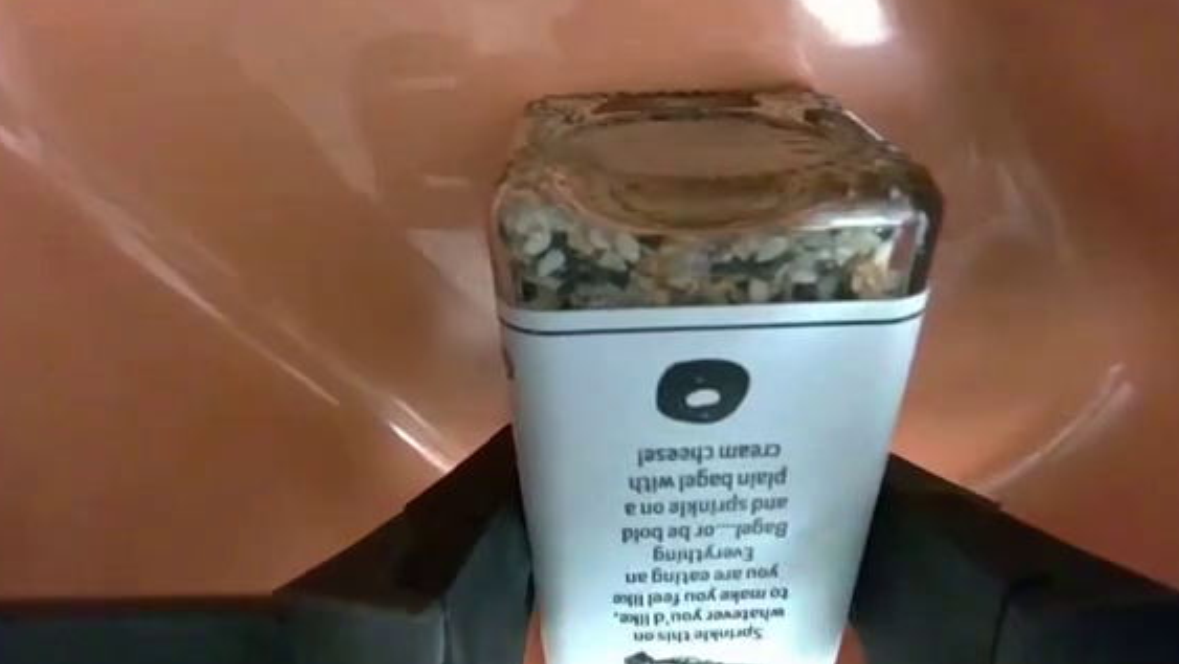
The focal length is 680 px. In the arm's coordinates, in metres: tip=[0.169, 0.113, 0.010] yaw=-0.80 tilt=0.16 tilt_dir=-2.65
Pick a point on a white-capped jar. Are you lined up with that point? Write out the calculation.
White-capped jar: at (717, 220)
Going straight down, the gripper lands at: (683, 455)
Gap right in the picture ≈ 0.000 m
Gap up in the picture ≈ 0.049 m
Picture right, in the arm's axes = (cos(yaw), sin(yaw)) = (cos(-0.80), sin(-0.80)) = (0.697, -0.717)
Picture up, in the arm's axes = (-sin(yaw), cos(yaw)) = (0.717, 0.697)
Move = gap right × picture right + gap up × picture up = 0.000 × (0.697, -0.717) + 0.049 × (0.717, 0.697) = (0.035, 0.034) m
Target = tip + move = (0.169, 0.113) + (0.035, 0.034) = (0.204, 0.147) m
Distance to move = √(0.035² + 0.034²) = 0.049 m
Lined up (within 0.02 m)? 0.049 ≥ 0.02, so no
